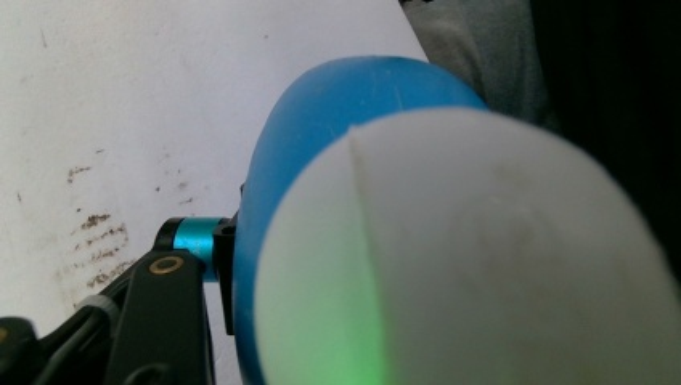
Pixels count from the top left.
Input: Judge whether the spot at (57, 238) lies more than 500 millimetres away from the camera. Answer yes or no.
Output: No
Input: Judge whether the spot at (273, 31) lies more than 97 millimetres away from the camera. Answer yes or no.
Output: Yes
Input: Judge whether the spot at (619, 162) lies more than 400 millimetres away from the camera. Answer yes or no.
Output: No
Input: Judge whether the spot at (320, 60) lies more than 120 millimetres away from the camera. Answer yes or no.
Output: Yes
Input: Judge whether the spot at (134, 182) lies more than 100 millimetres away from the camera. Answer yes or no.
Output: Yes
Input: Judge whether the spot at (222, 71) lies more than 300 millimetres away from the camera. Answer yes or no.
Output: No
